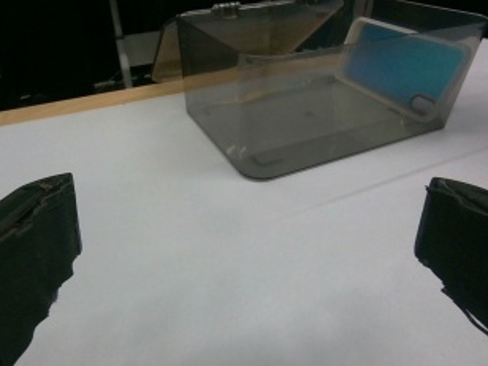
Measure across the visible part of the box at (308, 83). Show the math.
Real size ≈ 25.6 cm
Endpoints: (185, 98), (470, 64)
Apparent size = √((470 − 185)² + (98 − 64)²) = 287 px
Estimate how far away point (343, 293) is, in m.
0.19
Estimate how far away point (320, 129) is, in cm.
26.3
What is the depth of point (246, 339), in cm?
16.8
